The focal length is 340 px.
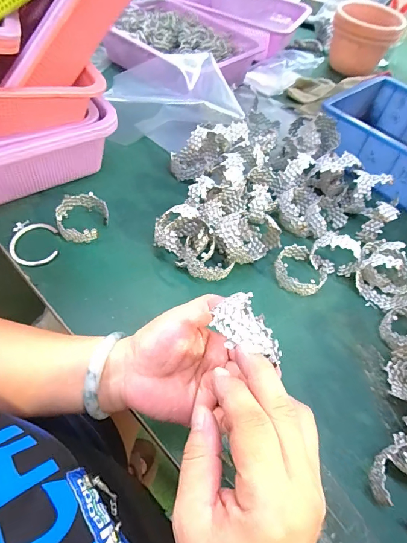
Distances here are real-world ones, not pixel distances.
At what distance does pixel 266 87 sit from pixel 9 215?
0.58 metres

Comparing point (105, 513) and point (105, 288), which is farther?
point (105, 288)

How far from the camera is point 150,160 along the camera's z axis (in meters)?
0.54

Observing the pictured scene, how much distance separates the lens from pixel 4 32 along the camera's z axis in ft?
0.97

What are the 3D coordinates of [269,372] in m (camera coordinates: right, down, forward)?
(0.037, 0.056, 0.186)

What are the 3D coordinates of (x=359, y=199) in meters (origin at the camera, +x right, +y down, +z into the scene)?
(0.218, -0.101, 0.475)

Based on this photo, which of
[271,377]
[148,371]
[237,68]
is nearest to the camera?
[271,377]

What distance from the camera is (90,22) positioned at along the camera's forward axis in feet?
1.21

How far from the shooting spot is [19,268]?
0.39 metres

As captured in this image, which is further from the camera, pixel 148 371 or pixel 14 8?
pixel 14 8

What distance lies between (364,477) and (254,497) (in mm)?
209

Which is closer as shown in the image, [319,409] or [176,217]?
[319,409]

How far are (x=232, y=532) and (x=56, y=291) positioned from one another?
30.6 cm

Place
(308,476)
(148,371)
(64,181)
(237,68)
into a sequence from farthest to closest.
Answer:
1. (237,68)
2. (64,181)
3. (148,371)
4. (308,476)

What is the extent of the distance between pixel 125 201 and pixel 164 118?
0.660ft

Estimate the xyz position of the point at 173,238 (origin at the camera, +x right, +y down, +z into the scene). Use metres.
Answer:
(-0.034, -0.038, 0.384)

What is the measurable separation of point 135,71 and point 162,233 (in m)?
0.41

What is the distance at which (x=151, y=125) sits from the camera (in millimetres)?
593

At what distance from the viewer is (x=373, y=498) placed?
0.28 meters

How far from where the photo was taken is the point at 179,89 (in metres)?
0.58

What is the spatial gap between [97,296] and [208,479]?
10.35 inches

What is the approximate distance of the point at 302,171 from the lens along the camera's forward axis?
1.595 ft

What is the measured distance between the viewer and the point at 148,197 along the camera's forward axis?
49.0 cm
